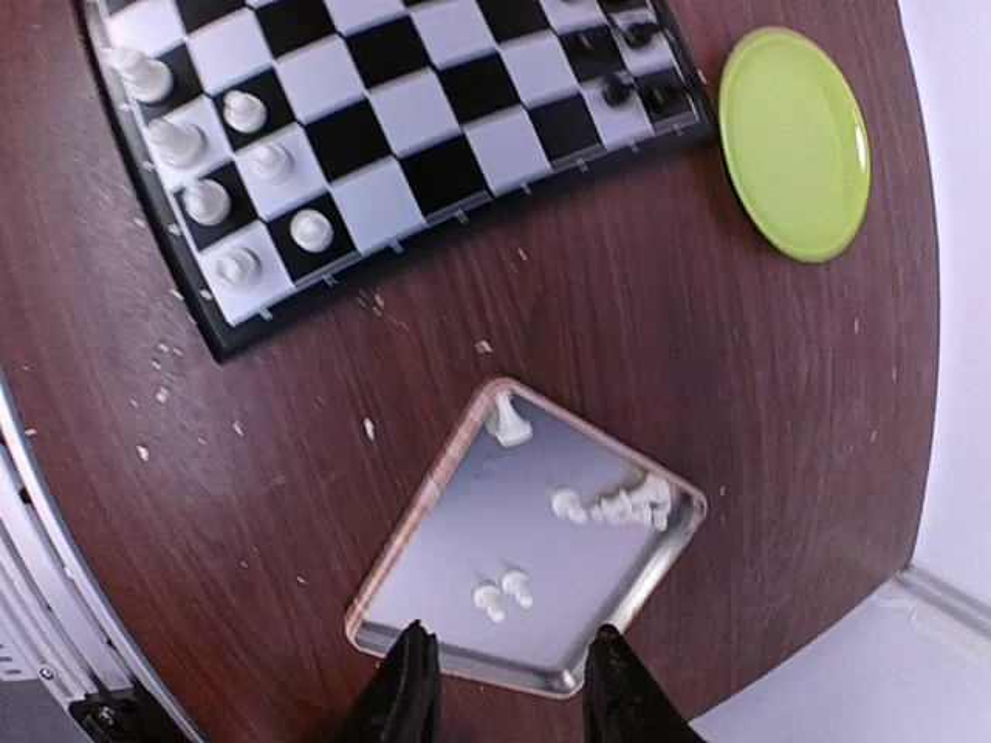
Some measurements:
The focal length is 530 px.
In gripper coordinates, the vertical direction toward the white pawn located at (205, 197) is up.
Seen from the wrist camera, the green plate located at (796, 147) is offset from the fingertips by 190 millimetres to the right.
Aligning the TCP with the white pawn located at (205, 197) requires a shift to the left.
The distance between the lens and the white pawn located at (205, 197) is 185 millimetres.
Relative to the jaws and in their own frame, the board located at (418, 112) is 39 millimetres to the left, 105 millimetres up and 173 millimetres forward.
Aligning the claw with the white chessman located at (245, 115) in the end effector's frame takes 109 millimetres to the left and 109 millimetres up.
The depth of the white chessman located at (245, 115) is 184 millimetres.
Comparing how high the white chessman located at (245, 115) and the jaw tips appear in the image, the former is higher.
